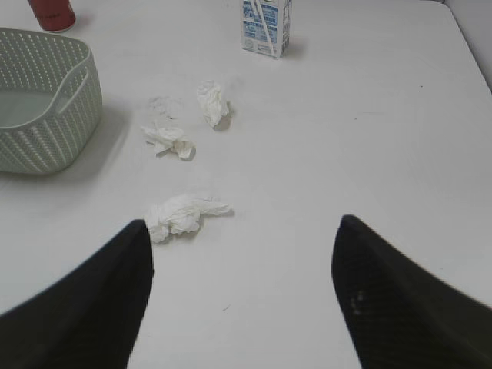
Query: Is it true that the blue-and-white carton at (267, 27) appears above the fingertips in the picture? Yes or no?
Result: Yes
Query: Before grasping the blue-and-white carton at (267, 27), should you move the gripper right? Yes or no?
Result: Yes
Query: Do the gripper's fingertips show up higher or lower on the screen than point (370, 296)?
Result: Higher
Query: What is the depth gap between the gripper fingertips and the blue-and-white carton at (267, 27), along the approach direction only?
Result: 44.0 centimetres
